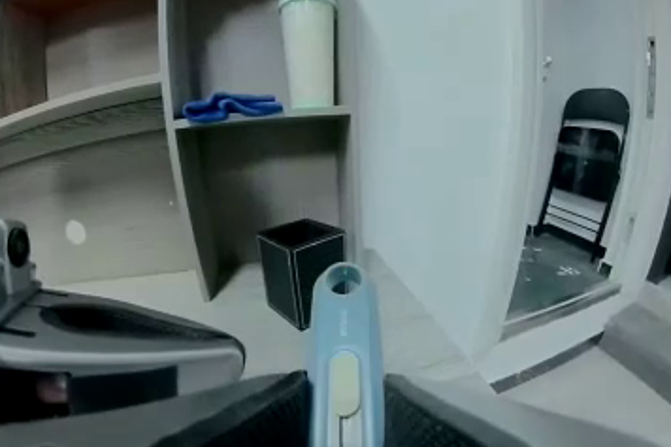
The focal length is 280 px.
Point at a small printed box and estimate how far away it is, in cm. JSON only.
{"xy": [294, 253], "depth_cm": 31.9}
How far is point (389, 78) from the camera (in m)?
0.494
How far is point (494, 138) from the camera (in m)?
0.587
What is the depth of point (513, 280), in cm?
76.2
